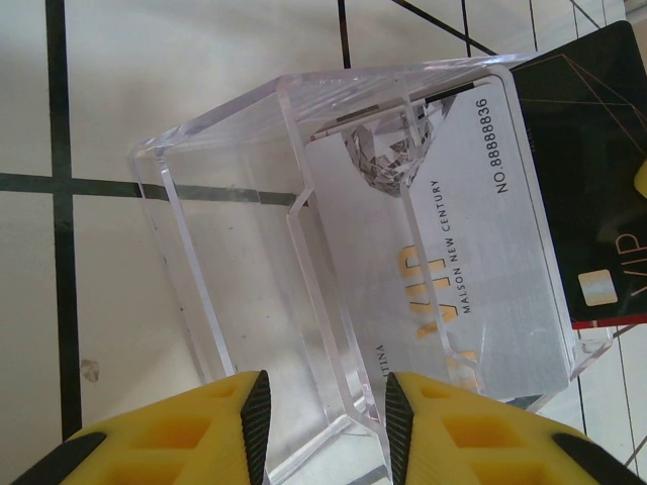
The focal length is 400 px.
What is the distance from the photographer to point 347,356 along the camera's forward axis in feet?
0.47

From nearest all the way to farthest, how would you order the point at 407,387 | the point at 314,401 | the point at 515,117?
the point at 407,387 → the point at 515,117 → the point at 314,401

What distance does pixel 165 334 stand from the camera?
0.11m

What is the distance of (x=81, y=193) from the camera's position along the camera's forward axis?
0.10 metres

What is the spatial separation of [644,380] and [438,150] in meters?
0.42

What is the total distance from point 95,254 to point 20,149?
28 millimetres

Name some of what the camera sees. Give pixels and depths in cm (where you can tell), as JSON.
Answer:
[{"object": "clear case", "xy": [234, 233]}, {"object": "silver credit card", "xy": [455, 253], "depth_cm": 11.0}]

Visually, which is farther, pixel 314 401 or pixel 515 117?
pixel 314 401

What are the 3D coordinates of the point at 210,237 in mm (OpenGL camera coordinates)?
(-32, 2, -117)

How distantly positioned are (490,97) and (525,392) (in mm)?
84

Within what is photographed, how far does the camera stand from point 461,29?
0.738 feet

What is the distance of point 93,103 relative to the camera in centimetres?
10.1

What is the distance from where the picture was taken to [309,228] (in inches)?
5.48

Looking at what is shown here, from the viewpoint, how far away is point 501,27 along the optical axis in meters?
0.26

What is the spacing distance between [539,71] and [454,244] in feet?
0.20

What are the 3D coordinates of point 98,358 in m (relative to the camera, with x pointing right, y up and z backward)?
(-0.054, -0.027, -0.096)

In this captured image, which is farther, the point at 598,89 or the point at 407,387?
the point at 598,89

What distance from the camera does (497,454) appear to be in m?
0.06
